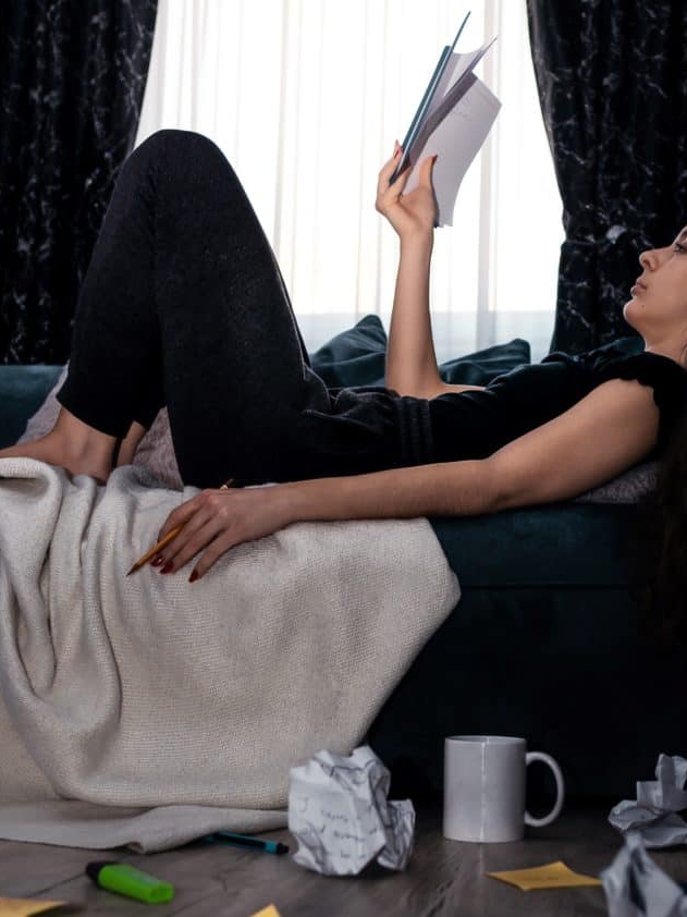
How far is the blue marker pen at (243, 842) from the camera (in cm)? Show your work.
Edges: (209, 835), (288, 851)
Real size across the line of sight ≈ 8.7 cm
Size in pixels = √((288 − 209)² + (851 − 835)²) = 81 px
Focal length ≈ 1190 px
Depth = focal length × real size ÷ size in pixels = 1190 × 8.7 ÷ 81 = 127.8 cm
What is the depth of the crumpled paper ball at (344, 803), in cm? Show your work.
Edges: (356, 747), (356, 876)
Real size across the line of sight ≈ 12.9 cm
Size in pixels = 876 − 747 = 129 px
Depth = focal length × real size ÷ size in pixels = 1190 × 12.9 ÷ 129 = 119.0 cm
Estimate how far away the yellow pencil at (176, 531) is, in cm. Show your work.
Edges: (128, 575), (230, 480)
Real size across the line of sight ≈ 16.8 cm
Size in pixels = √((230 − 128)² + (575 − 480)²) = 139 px
Depth = focal length × real size ÷ size in pixels = 1190 × 16.8 ÷ 139 = 143.8 cm
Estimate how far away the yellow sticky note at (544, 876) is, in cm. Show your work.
Edges: (488, 874), (600, 884)
Real size across the line of sight ≈ 11.0 cm
Size in pixels = √((600 − 488)² + (884 − 874)²) = 112 px
Depth = focal length × real size ÷ size in pixels = 1190 × 11.0 ÷ 112 = 116.9 cm
